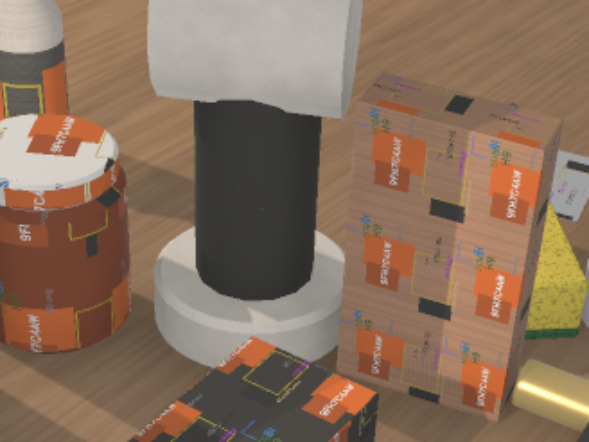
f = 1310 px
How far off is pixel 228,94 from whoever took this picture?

63.7 cm

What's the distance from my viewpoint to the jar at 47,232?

66.9 cm

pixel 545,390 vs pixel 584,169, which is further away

pixel 584,169

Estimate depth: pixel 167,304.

70.8 cm

